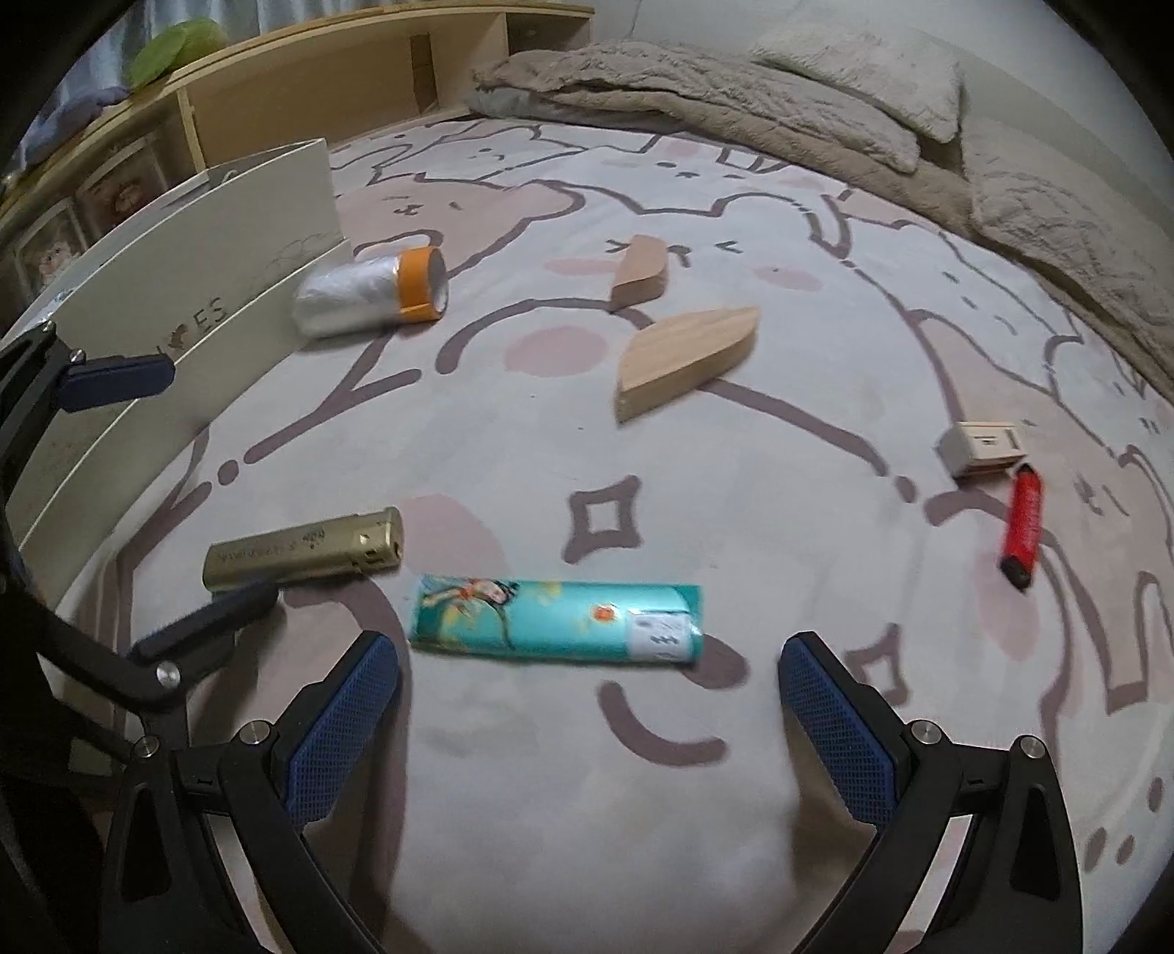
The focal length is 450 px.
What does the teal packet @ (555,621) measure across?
Approximately 2.2 centimeters

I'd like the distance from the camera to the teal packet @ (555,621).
Approximately 11.4 centimeters

